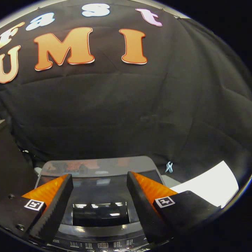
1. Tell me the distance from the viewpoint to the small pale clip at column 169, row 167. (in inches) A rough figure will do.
43 inches.
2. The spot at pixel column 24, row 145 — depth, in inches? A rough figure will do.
33 inches.
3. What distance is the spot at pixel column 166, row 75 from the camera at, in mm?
664 millimetres.
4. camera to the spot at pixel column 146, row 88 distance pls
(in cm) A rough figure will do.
68 centimetres.
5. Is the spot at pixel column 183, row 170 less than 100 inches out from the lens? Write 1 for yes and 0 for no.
1
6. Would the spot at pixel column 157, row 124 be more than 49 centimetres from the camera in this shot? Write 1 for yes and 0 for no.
1
